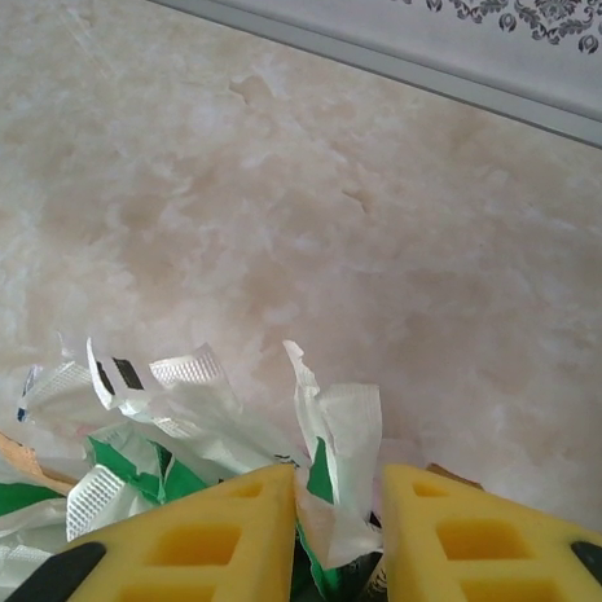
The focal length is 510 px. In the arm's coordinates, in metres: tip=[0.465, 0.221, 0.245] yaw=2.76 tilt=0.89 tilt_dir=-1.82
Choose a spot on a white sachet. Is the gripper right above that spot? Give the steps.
White sachet: pixel (348, 427)
Spot straight below the gripper: (344, 491)
Error right in the image ≈ 0.001 m
Error up in the image ≈ 0.013 m
Image right, in the arm's axes = (cos(yaw), sin(yaw)) = (cos(2.76), sin(2.76)) = (-0.928, 0.372)
Image up, in the arm's axes = (-sin(yaw), cos(yaw)) = (-0.372, -0.928)
Move = error right × image right + error up × image up = 0.001 × (-0.928, 0.372) + 0.013 × (-0.372, -0.928) = (-0.006, -0.012) m
Target = tip + move = (0.465, 0.221) + (-0.006, -0.012) = (0.459, 0.209) m
Length of the move = √((-0.006)² + (-0.012)²) = 0.013 m
Lined up (within 0.02 m)? 0.013 < 0.02, so yes
